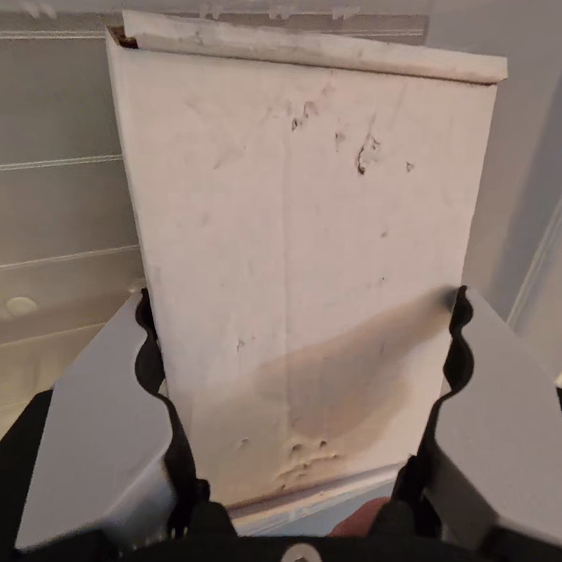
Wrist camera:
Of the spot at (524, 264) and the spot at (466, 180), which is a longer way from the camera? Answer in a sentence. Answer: Checking the spot at (524, 264) against the spot at (466, 180), the farther from the camera turns out to be the spot at (524, 264).
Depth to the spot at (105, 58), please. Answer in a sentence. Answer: The range from the camera to the spot at (105, 58) is 5.0 inches.
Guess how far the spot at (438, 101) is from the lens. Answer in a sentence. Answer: Seen from the camera, the spot at (438, 101) lies at a depth of 4.2 inches.
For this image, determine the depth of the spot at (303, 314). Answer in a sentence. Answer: The spot at (303, 314) lies at roughly 4.5 inches from the camera.
